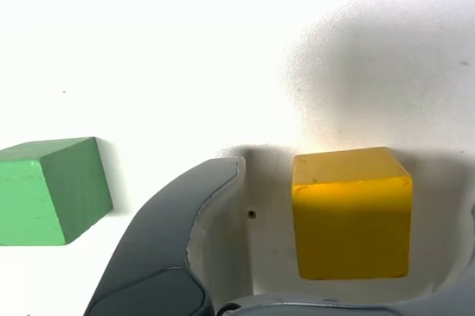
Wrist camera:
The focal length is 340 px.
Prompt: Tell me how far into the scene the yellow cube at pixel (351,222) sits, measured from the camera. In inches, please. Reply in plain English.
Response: Approximately 5 inches.

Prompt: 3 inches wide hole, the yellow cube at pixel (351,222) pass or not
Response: Yes.

